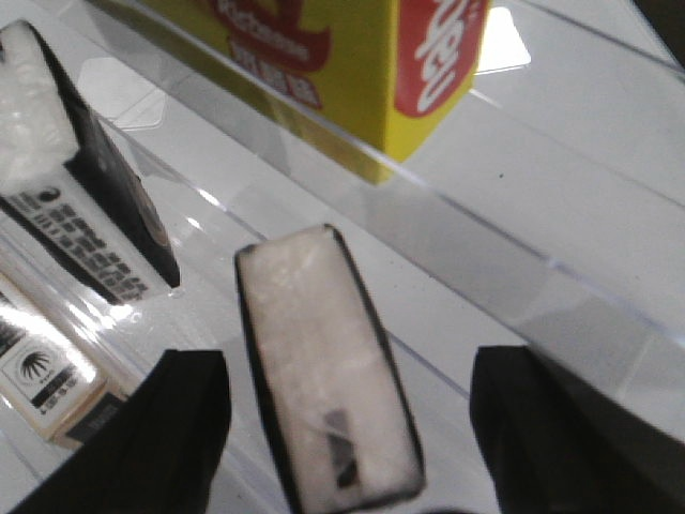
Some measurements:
(1) what's the real distance the spot at (193, 448) to the spot at (145, 206)
Solution: 95 millimetres
(2) Which is the more faraway one, the spot at (308, 292) or the spot at (171, 67)?
Solution: the spot at (171, 67)
(3) How far apart are the spot at (308, 292) and the spot at (439, 306) in real space, point to point?
Solution: 171 millimetres
(4) Please tell me the depth of the spot at (329, 215) as seen from the camera.
Solution: 289 millimetres
